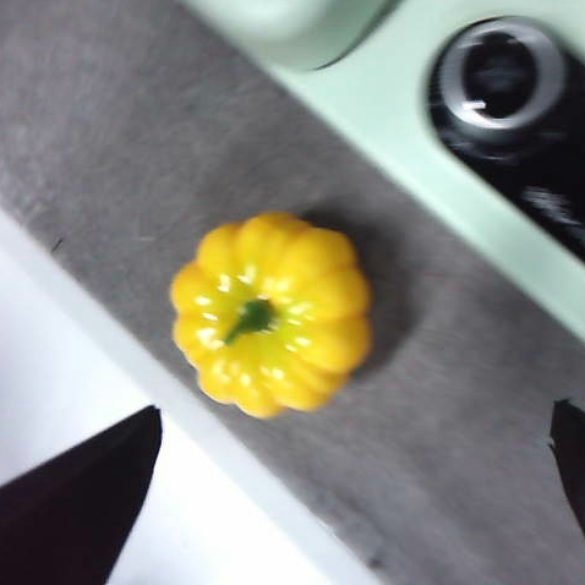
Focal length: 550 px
Counting only the direction the gripper points, the pumpkin near (274,313) is ahead of the jaw tips by three inches.
To line up with the pumpkin near (274,313), the gripper must shift left.
